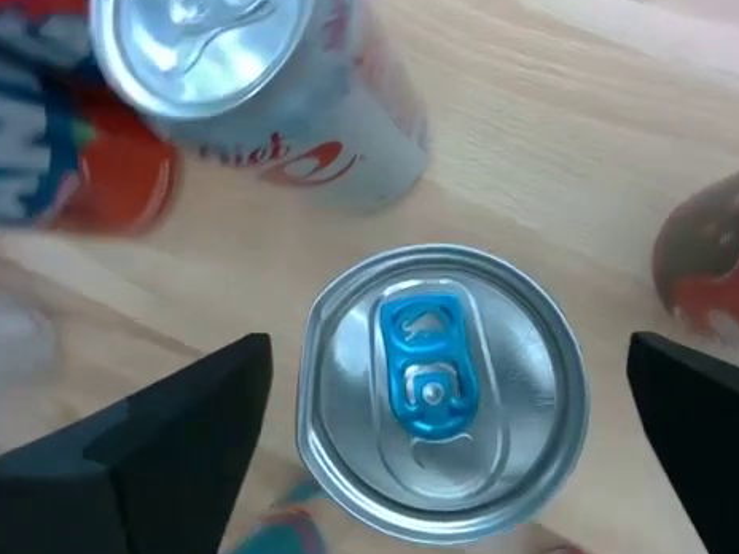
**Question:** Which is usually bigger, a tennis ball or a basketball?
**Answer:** A basketball is bigger than a tennis ball.

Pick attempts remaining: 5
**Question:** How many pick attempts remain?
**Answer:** 5 pick attempts

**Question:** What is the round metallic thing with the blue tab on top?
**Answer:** It is a drink can seen from above.

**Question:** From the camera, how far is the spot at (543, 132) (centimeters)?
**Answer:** 21.1 cm

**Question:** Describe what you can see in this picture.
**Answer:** A gripper's two black fingers are on either side of a silver drink can with a blue pull tab, with other cans and items around it on a pale wooden surface.

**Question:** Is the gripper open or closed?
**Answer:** It is open.

